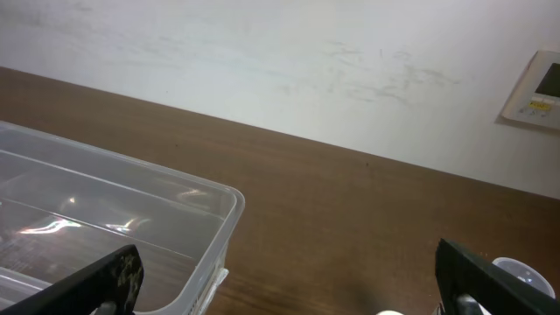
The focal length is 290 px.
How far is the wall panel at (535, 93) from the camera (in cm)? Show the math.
True span ≈ 13.2 cm
Edge pixels: (529, 123), (544, 49)
Span in pixels = sqrt((544 - 529)^2 + (123 - 49)^2) = 76 px
Distance = focal length * true span / span in pixels = 290 * 13.2 / 76 = 50.4 cm
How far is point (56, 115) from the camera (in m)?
0.530
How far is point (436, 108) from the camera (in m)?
0.559
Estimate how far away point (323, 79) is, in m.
0.574
